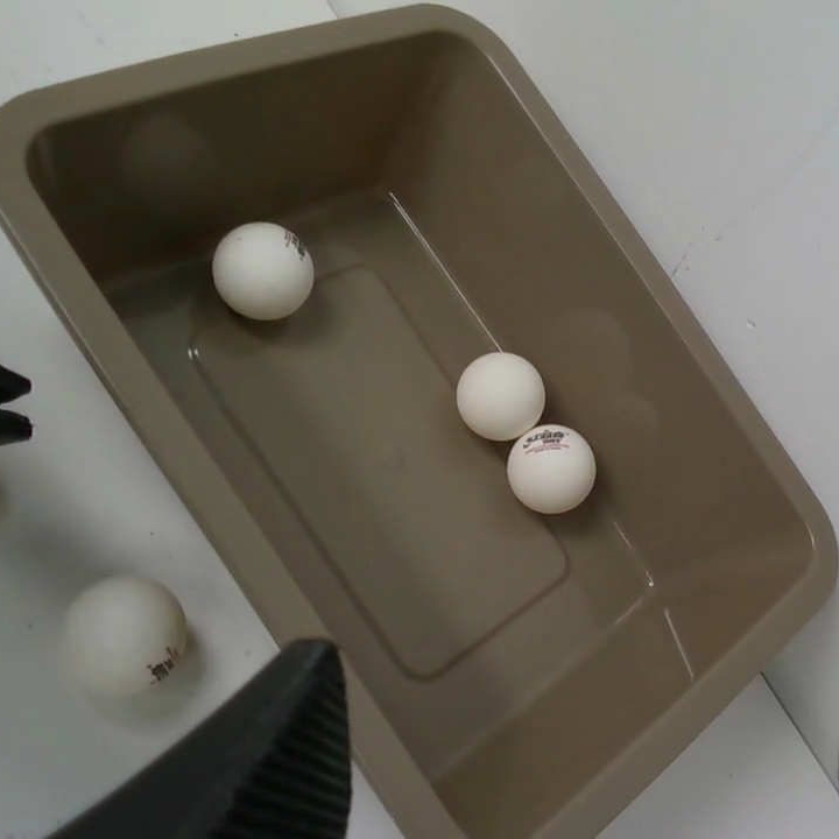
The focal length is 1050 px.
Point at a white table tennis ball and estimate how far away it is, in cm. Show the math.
Location: (259, 266)
Edge pixels: (212, 271), (312, 271)
Size in the image = 312 - 212 = 100 px
Physical size: about 4.0 cm
Depth = focal length * physical size / size in the image = 1050 * 4.0 / 100 = 42.0 cm
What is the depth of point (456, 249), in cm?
51.1
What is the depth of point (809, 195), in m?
0.408
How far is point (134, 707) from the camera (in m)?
0.378
